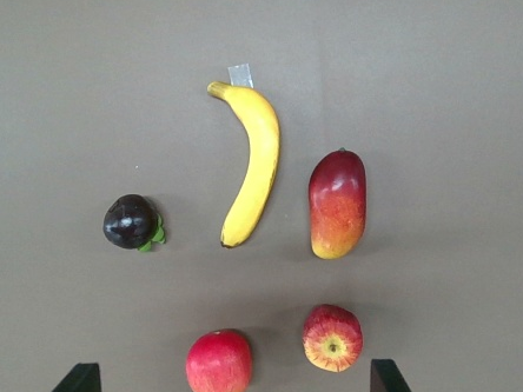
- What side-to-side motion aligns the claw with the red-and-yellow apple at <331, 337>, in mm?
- 79 millimeters to the right
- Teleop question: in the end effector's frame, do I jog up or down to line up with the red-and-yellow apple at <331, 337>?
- Down
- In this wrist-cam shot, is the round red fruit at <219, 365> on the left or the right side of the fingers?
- Left
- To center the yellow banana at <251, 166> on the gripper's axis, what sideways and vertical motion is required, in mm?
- 8 millimeters to the left and 68 millimeters up
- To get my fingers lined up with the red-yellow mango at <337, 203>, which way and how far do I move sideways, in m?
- 0.083 meters to the right
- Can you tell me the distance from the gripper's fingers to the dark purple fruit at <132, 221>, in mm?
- 367 millimeters
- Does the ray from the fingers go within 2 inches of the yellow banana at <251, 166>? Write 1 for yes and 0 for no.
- 0
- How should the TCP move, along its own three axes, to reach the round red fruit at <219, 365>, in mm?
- 43 millimeters to the left, 151 millimeters down and 328 millimeters forward
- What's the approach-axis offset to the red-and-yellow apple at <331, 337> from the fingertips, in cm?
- 32.4 centimeters
